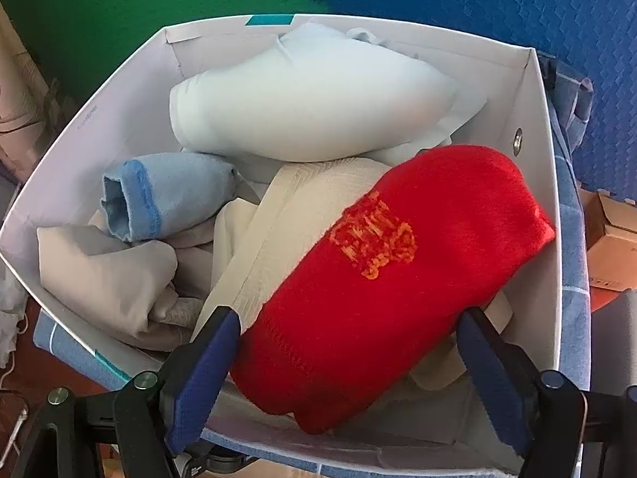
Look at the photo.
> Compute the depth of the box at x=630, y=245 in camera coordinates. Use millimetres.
458 millimetres
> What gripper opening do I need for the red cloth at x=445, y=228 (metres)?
0.05 metres
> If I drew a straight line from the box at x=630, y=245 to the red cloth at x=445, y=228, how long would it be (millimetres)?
615 millimetres
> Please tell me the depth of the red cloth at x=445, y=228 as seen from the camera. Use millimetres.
99 millimetres
